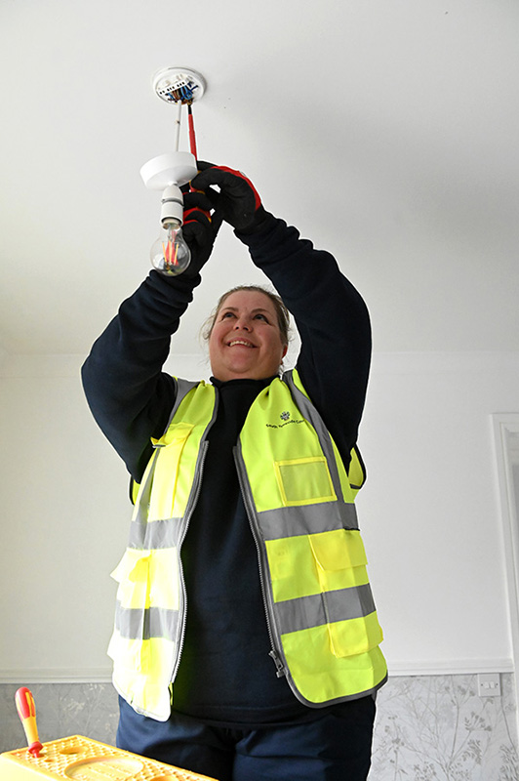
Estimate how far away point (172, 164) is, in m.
1.054
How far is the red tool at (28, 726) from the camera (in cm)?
83.0
